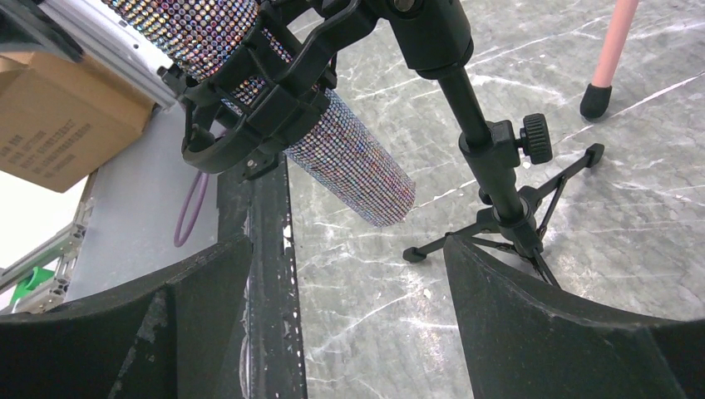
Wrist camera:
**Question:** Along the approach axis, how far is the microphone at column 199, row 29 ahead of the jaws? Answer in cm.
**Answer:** 6 centimeters

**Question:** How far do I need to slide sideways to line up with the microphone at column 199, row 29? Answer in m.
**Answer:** left 0.06 meters

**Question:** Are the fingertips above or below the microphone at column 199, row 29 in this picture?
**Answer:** below

